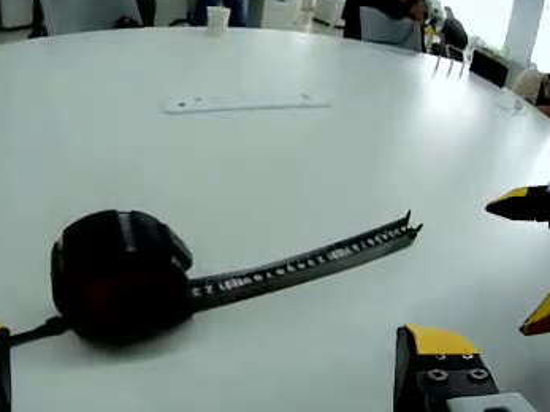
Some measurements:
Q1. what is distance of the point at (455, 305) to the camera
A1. 286 mm

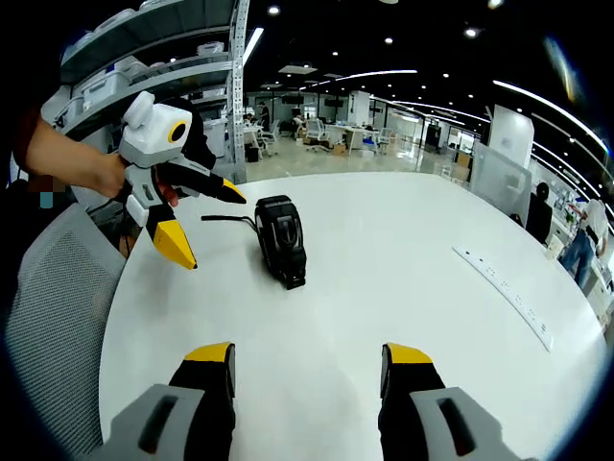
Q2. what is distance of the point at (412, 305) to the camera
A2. 207 mm

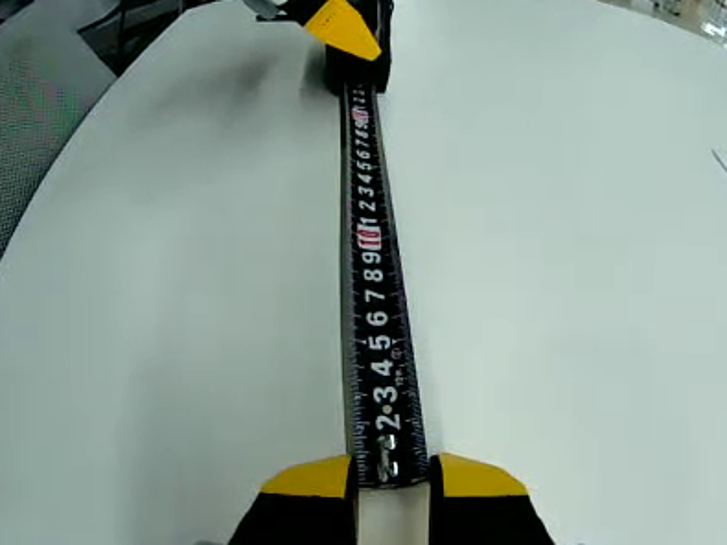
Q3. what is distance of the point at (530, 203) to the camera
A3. 193 mm

